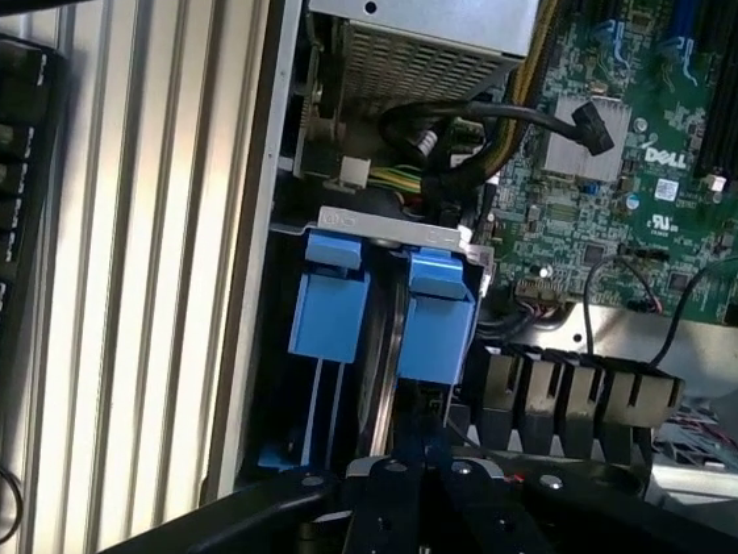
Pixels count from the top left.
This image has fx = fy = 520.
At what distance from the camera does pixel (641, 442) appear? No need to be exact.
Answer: Pixel (641, 442) sits about 10 in away.
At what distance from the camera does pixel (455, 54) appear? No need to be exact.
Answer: Pixel (455, 54) sits about 6 in away.
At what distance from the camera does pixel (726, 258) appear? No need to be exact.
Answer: Pixel (726, 258) sits about 12 in away.
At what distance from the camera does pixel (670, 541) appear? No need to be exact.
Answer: Pixel (670, 541) sits about 3 in away.
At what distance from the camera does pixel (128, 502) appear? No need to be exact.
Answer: Pixel (128, 502) sits about 13 in away.
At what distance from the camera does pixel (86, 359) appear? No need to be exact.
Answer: Pixel (86, 359) sits about 13 in away.
